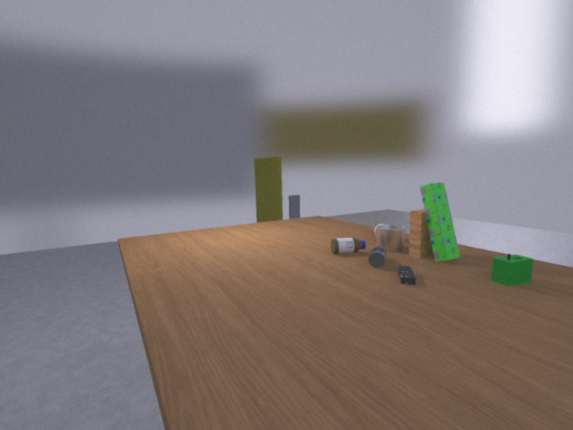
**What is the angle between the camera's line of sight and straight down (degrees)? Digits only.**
82

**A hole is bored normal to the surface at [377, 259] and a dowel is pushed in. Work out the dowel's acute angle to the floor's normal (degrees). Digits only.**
90

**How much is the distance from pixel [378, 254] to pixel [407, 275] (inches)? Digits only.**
5.2

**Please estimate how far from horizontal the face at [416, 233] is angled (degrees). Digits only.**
90

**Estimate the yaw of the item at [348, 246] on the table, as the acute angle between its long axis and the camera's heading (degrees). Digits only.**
82

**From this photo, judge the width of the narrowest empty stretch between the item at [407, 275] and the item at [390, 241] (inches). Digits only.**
8.4

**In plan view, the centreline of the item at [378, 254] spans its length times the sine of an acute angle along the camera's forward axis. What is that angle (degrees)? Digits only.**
71

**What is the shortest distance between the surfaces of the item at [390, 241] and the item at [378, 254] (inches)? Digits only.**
2.9

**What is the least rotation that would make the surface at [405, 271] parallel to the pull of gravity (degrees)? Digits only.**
90

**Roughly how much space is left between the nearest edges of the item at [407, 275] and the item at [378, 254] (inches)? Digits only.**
1.7

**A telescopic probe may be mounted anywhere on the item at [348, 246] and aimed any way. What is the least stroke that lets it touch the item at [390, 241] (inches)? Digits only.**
2.1

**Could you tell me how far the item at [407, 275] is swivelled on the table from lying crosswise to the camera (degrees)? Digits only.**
76

